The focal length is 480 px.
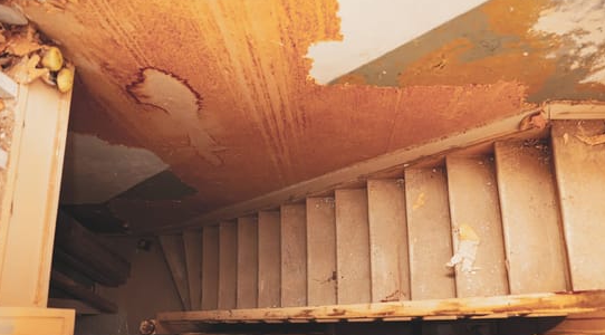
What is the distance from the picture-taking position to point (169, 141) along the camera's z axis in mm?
2624

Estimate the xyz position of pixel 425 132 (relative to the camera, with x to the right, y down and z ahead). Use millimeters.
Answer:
(624, -178, 2403)

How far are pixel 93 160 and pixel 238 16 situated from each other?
5.51ft

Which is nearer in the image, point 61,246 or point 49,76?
point 49,76

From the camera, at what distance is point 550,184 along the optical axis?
2.32 m

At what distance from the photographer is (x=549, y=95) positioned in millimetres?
2022

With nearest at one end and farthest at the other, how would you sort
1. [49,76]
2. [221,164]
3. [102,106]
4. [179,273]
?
[49,76] < [102,106] < [221,164] < [179,273]

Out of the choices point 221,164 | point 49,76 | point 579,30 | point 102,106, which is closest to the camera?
point 579,30

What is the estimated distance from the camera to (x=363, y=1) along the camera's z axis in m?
1.54

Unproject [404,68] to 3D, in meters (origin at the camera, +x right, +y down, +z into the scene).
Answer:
(0.40, -0.39, 1.87)

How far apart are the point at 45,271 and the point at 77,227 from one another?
2262mm

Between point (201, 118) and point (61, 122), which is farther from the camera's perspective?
point (201, 118)

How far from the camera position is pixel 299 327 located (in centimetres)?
376

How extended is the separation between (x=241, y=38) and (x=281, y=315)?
1.61 metres

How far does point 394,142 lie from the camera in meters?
2.54

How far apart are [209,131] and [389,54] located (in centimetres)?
109

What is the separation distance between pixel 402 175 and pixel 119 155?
66.1 inches

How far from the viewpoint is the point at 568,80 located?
1.90 meters

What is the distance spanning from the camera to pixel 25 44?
1802mm

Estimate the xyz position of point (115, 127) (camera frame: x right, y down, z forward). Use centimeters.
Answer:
(-95, -20, 247)

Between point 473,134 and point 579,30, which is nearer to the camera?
point 579,30

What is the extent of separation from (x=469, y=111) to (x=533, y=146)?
487 mm

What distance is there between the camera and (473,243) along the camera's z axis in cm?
247
